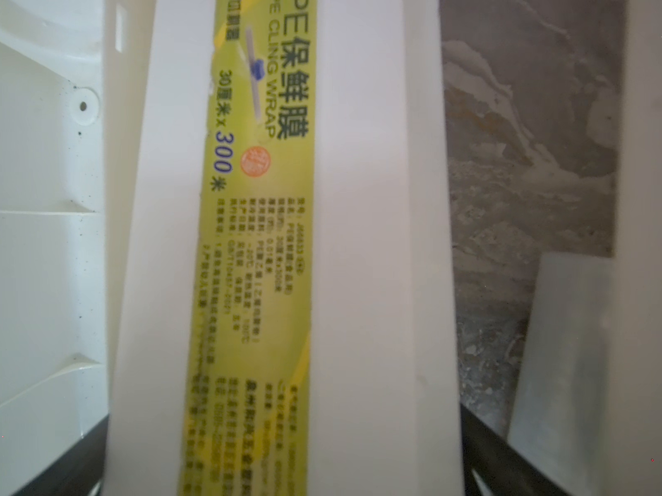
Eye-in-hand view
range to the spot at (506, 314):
5.8 inches.
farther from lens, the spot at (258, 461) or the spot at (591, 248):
The spot at (591, 248).
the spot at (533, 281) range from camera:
5.7 inches.
